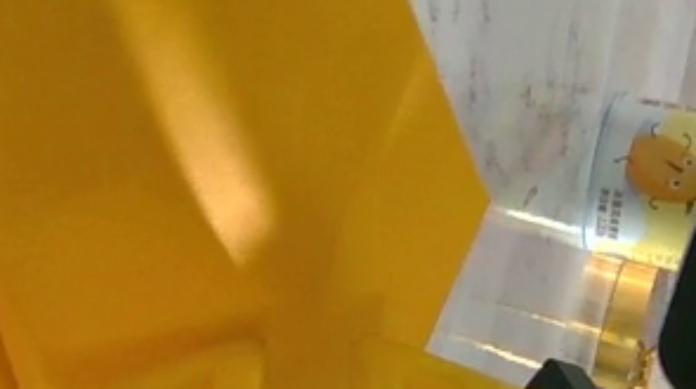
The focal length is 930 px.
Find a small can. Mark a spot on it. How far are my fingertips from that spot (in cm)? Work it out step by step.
Where the fingertips would meet: pixel (310, 387), depth ≈ 9.5 cm
Small can: pixel (659, 156), depth ≈ 38.5 cm
Forward = object depth − fingertip depth = 38.5 − 9.5 = 29.0 cm
Right of the fingertips ≈ 14.8 cm
Down from the fingertips ≈ -0.6 cm
Straight-line distance = √(forward² + right² + down²) = √(29.0² + 14.8² + (-0.6)²) = 32.6 cm
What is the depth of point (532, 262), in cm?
32.2
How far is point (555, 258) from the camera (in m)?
0.363
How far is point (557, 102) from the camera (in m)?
0.309
